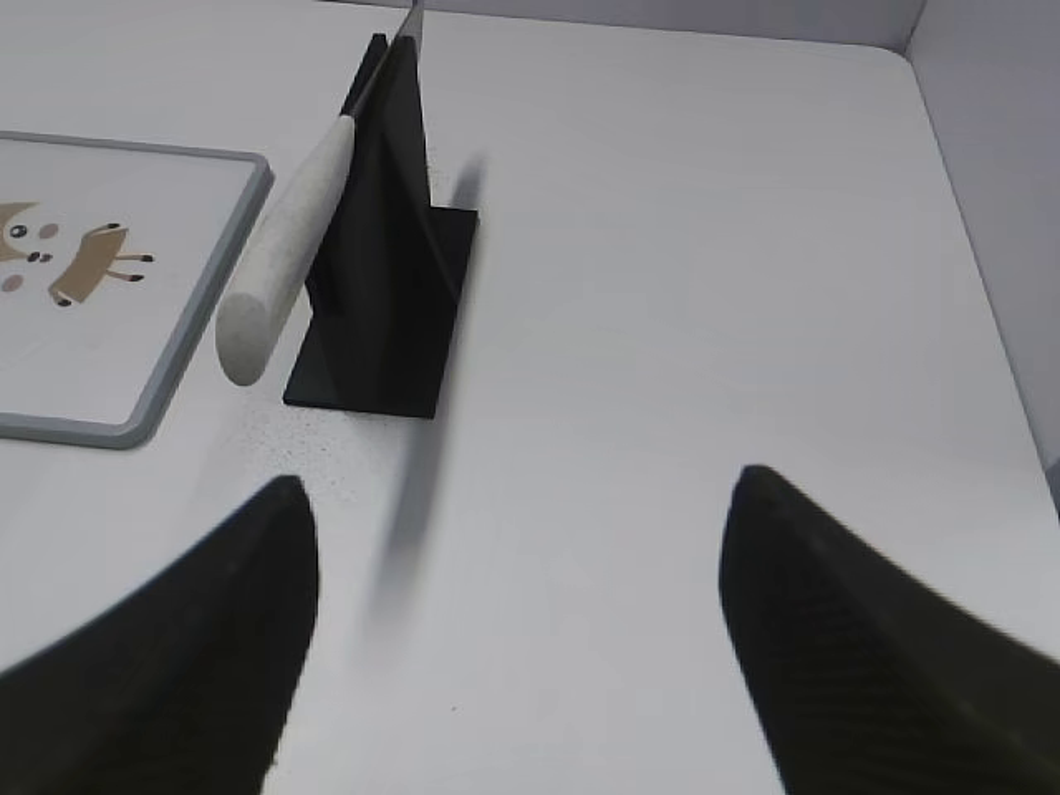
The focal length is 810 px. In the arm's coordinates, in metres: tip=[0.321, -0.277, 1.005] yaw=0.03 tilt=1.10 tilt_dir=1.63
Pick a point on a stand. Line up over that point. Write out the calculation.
Stand: pixel (390, 280)
Going straight down, the gripper lands: below the image
Gap right in the image ≈ -0.074 m
Gap up in the image ≈ 0.234 m
Image right, in the arm's axes = (cos(yaw), sin(yaw)) = (cos(0.03), sin(0.03)) = (1.000, 0.030)
Image up, in the arm's axes = (-sin(yaw), cos(yaw)) = (-0.030, 1.000)
Move = gap right * image right + gap up * image up = -0.074 * (1.000, 0.030) + 0.234 * (-0.030, 1.000) = (-0.081, 0.232) m
Goal = tip + move = (0.321, -0.277) + (-0.081, 0.232) = (0.240, -0.045) m
Length of the move = sqrt((-0.081)^2 + 0.232^2) = 0.246 m
Lined up to begin with (within 0.02 m)? 0.246 >= 0.02, so no
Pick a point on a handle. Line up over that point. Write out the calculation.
Handle: pixel (290, 247)
Going straight down, the gripper lands: below the image
Gap right in the image ≈ -0.083 m
Gap up in the image ≈ 0.156 m
Image right, in the arm's axes = (cos(yaw), sin(yaw)) = (cos(0.03), sin(0.03)) = (1.000, 0.030)
Image up, in the arm's axes = (-sin(yaw), cos(yaw)) = (-0.030, 1.000)
Move = gap right * image right + gap up * image up = -0.083 * (1.000, 0.030) + 0.156 * (-0.030, 1.000) = (-0.088, 0.154) m
Goal = tip + move = (0.321, -0.277) + (-0.088, 0.154) = (0.233, -0.123) m
Length of the move = sqrt((-0.088)^2 + 0.154^2) = 0.177 m
Lined up to begin with (within 0.02 m)? 0.177 >= 0.02, so no
